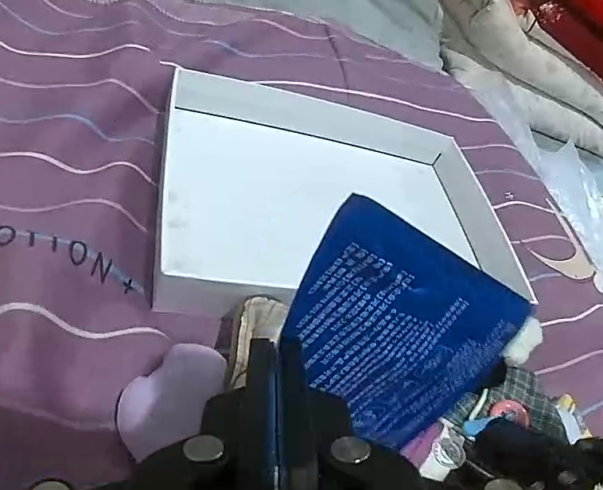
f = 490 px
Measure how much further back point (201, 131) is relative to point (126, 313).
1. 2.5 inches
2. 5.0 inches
2.
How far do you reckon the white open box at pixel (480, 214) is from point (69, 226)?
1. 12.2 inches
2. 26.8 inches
1.
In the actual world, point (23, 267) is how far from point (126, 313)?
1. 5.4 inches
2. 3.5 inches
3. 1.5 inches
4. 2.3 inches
4.
